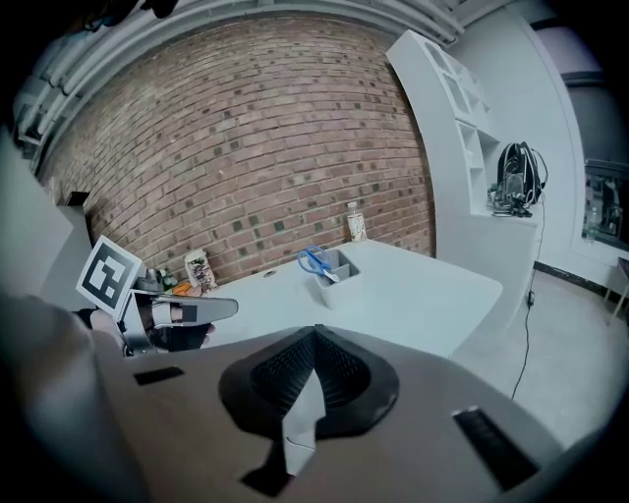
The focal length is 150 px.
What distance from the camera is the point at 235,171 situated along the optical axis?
55.3 cm

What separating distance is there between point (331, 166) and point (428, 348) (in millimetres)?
735

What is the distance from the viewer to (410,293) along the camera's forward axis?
0.27 metres

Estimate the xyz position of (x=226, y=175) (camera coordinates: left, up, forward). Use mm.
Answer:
(386, 335, 548)

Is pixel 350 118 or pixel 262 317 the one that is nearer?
pixel 262 317

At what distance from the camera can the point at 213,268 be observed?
0.63 m

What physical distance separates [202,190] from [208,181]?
1.85 inches

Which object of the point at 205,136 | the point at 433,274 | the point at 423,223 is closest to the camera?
the point at 433,274

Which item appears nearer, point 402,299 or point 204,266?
point 402,299

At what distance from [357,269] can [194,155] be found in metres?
0.81

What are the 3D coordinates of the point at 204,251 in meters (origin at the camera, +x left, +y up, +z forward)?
(0.514, 0.006, 0.598)

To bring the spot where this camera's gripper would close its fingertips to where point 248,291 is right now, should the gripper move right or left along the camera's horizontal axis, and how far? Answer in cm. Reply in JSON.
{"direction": "left", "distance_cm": 23.2}

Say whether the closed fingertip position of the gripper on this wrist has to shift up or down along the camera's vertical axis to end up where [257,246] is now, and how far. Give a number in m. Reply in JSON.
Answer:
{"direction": "up", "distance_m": 0.081}

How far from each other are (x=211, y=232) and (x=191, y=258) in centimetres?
15.0

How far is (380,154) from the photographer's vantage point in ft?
2.25

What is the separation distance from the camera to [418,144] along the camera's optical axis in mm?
721

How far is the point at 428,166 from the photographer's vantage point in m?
0.77

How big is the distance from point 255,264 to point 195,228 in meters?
0.33

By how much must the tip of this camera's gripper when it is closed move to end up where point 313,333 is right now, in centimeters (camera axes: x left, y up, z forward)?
(-0.5, -0.4, -1.0)

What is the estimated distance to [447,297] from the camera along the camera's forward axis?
221mm

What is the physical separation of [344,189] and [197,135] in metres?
0.75

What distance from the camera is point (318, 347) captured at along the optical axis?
3.73 inches

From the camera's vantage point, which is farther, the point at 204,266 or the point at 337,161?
the point at 337,161

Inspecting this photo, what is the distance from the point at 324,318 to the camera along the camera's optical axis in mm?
279

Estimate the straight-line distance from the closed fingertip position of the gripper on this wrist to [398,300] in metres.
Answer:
0.24

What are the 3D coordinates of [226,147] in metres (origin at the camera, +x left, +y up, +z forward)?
(0.390, 0.459, 0.515)

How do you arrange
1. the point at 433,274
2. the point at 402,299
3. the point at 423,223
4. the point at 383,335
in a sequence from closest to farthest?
the point at 383,335, the point at 402,299, the point at 433,274, the point at 423,223
